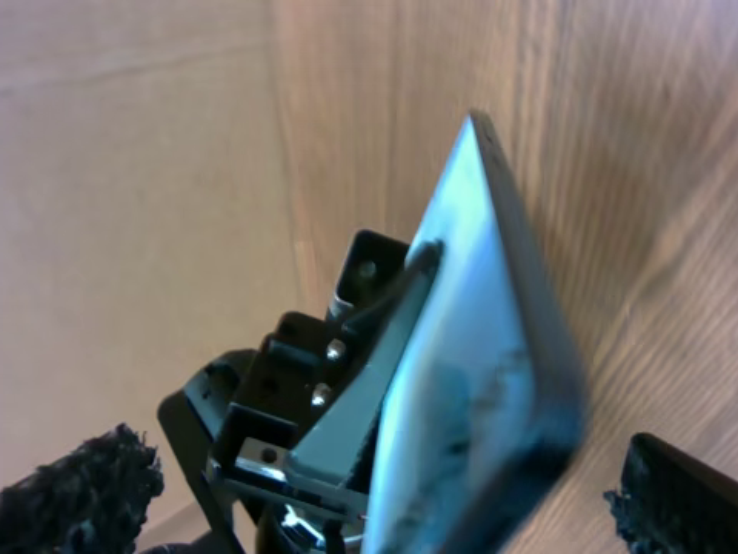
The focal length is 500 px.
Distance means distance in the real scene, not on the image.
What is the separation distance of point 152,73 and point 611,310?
1.284 ft

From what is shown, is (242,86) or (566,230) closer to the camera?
(566,230)

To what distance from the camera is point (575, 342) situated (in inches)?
13.12

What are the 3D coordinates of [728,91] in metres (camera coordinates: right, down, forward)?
(0.154, -0.079, 0.204)

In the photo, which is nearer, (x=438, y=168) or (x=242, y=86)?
(x=438, y=168)

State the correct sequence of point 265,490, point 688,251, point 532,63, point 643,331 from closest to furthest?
point 265,490, point 688,251, point 532,63, point 643,331

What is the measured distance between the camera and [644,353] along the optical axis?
11.57 inches

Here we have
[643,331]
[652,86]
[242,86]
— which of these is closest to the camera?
[652,86]

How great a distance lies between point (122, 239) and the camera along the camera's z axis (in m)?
0.471

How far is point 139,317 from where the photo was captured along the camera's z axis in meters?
0.529

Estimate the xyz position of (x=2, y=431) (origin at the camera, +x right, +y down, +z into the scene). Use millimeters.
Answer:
(-353, 149, 495)

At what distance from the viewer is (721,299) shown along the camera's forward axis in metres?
0.245

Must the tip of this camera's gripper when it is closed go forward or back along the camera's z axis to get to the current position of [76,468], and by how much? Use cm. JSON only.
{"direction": "back", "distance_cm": 2.0}

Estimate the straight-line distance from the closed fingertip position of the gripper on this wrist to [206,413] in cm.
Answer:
18.8

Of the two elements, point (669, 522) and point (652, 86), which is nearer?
point (669, 522)

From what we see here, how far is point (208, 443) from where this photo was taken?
249 mm

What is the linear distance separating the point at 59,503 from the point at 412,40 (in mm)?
323

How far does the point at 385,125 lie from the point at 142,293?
30.6cm

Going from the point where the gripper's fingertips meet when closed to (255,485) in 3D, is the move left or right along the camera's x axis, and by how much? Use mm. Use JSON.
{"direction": "left", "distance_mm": 42}

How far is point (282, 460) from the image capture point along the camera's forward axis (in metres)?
0.159

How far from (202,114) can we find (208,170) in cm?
5.5

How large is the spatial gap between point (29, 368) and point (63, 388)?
0.149 ft

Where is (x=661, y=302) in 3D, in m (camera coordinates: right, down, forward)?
(0.165, 0.014, 0.271)

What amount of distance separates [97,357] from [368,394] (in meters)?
0.468

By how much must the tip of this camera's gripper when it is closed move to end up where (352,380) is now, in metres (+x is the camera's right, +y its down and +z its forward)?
(-0.009, -0.004, 0.052)

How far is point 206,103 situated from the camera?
45.5 cm

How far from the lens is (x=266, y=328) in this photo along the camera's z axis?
0.667 m
